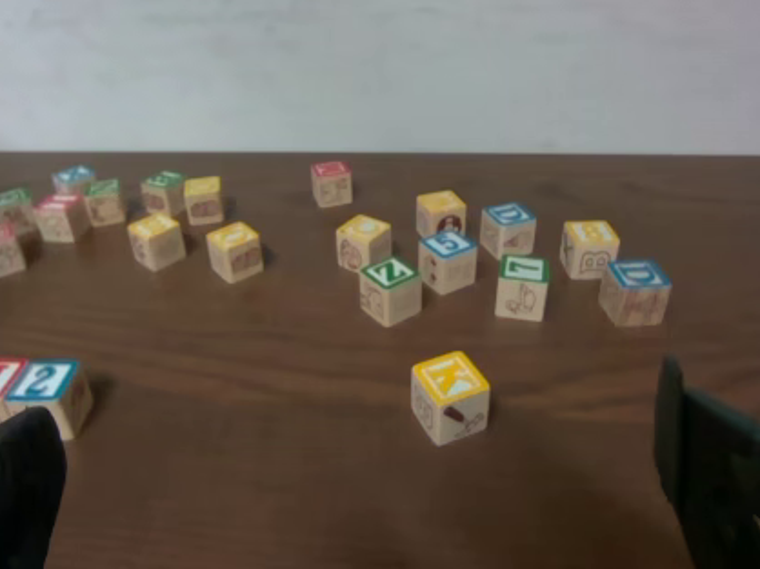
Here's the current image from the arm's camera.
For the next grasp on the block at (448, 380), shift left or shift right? right
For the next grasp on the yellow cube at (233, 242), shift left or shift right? left
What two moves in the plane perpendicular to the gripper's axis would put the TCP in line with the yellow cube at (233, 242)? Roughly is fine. 0.08 m to the left, 0.11 m down
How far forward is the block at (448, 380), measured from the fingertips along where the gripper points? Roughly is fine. 0.17 m
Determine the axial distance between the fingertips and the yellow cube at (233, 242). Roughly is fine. 0.31 m
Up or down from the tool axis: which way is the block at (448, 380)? down
